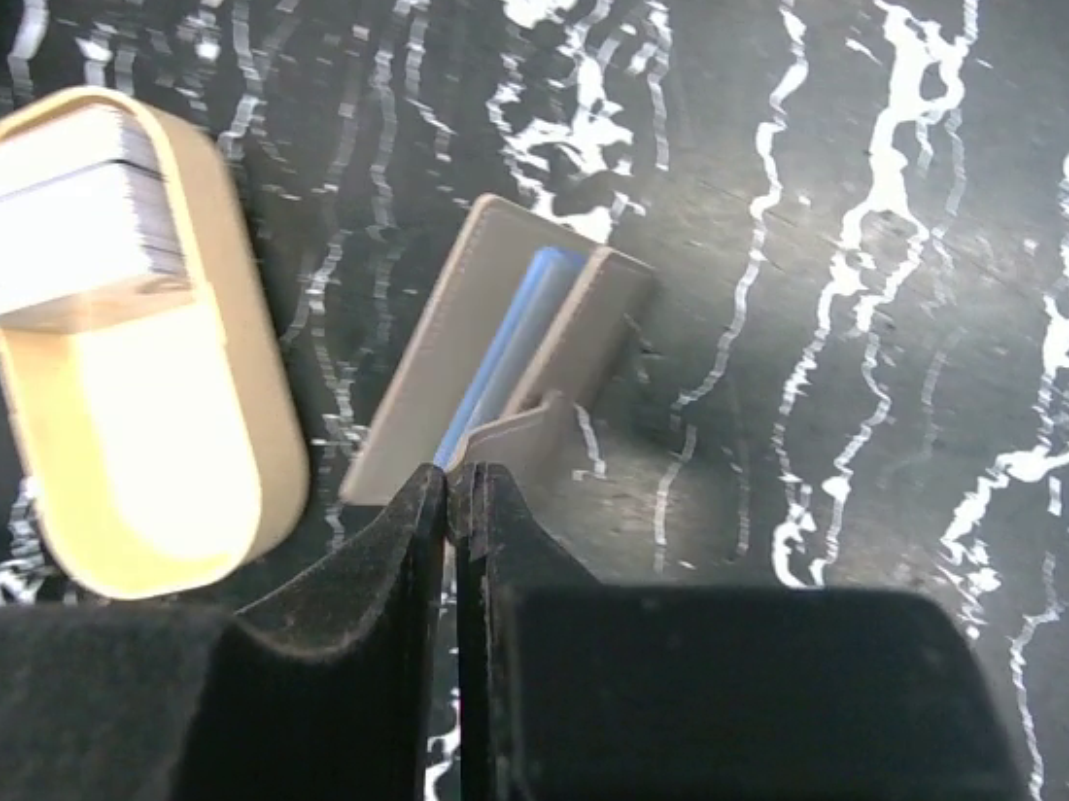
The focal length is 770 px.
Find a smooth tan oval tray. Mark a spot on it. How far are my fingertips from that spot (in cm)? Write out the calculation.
Where the fingertips would meet: at (455, 476), depth ≈ 14.9 cm
Smooth tan oval tray: at (156, 430), depth ≈ 32.8 cm
Forward = object depth - fingertip depth = 32.8 - 14.9 = 17.9 cm
Right of the fingertips ≈ -13.9 cm
Down from the fingertips ≈ 0.1 cm
Distance = √(forward² + right² + down²) = √(17.9² + (-13.9)² + 0.1²) = 22.7 cm
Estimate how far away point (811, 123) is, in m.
0.247
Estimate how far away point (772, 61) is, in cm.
24.9
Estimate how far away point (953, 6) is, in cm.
23.2
